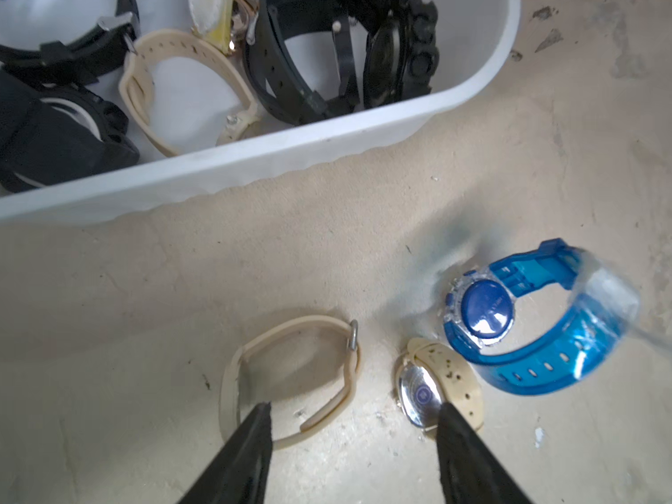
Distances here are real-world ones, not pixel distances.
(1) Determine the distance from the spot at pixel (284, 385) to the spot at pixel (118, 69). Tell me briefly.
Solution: Somewhere around 16.9 cm.
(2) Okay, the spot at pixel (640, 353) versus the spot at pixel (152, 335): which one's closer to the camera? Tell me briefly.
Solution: It's the spot at pixel (152, 335).
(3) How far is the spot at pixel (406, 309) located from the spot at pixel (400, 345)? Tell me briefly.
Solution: 1.9 cm or so.
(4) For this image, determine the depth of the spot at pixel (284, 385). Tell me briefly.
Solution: I'd say 15.5 cm.
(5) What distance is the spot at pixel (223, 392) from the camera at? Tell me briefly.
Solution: Maybe 14.4 cm.
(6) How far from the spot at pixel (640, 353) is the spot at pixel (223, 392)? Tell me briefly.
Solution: Straight line: 24.4 cm.
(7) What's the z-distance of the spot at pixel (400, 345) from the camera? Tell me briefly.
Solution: Looks like 16.2 cm.
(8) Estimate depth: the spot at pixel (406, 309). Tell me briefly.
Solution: Around 16.3 cm.
